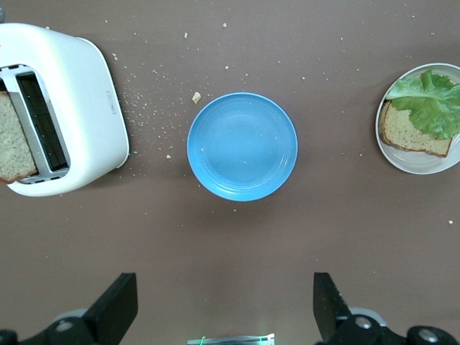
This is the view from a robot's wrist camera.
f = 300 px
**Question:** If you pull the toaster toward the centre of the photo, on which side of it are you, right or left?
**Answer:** right

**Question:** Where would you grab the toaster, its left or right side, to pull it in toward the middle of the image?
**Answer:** right

